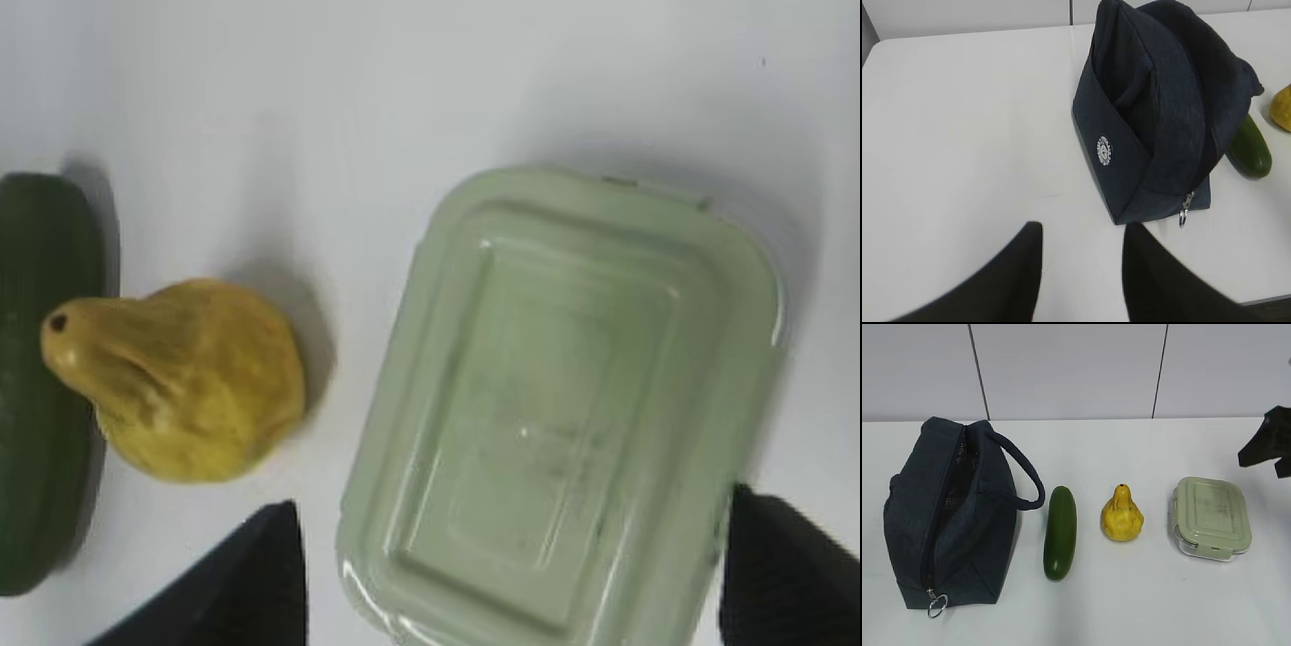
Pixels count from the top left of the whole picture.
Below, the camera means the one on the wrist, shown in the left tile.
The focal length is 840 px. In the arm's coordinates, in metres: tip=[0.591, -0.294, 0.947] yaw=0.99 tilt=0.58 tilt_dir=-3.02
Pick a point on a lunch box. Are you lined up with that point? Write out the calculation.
Lunch box: at (554, 430)
Going straight down, the gripper lands at: (655, 486)
Error right in the image ≈ -0.025 m
Error up in the image ≈ 0.013 m
Image right, in the arm's axes = (cos(yaw), sin(yaw)) = (cos(0.99), sin(0.99)) = (0.549, 0.836)
Image up, in the arm's axes = (-sin(yaw), cos(yaw)) = (-0.836, 0.549)
Move = error right × image right + error up × image up = -0.025 × (0.549, 0.836) + 0.013 × (-0.836, 0.549) = (-0.025, -0.014) m
New position = tip + move = (0.591, -0.294) + (-0.025, -0.014) = (0.566, -0.308) m
Distance to move = √((-0.025)² + (-0.014)²) = 0.029 m
Lined up (within 0.02 m)? 0.029 ≥ 0.02, so no
